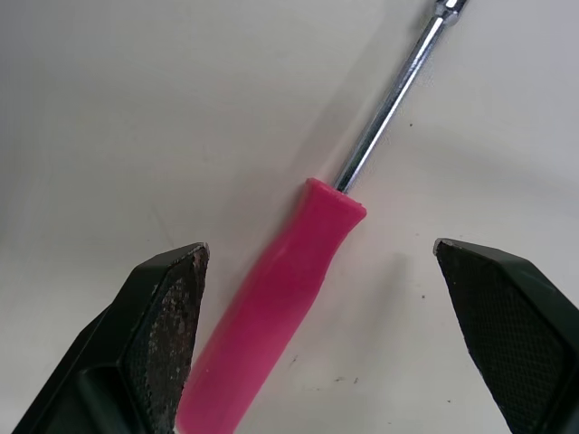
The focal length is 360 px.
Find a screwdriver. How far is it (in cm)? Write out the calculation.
Pixel: (272, 344)
Endpoints: (301, 202), (348, 232)
Size in pixels = √((348 - 301)² + (232 - 202)²) = 56 px
Real size ≈ 1.7 cm
Distance from the camera = focal length · real size / size in pixels = 360 · 1.7 / 56 = 10.9 cm
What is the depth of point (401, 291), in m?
0.12
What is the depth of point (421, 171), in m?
0.11
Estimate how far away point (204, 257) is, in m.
0.10
